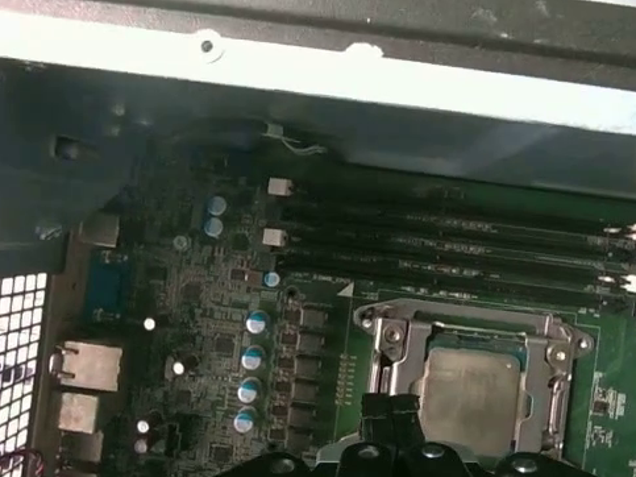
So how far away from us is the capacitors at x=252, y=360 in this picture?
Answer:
Its depth is about 0.219 m.
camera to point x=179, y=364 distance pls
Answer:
Its depth is about 0.218 m.
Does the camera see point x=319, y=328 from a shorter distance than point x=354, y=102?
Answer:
No
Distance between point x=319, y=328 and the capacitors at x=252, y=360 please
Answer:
That's roughly 0.030 m.
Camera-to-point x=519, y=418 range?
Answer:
Its depth is about 0.213 m.
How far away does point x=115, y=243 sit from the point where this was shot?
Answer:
Around 0.205 m.
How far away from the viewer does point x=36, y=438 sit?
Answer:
It's 0.199 m away.
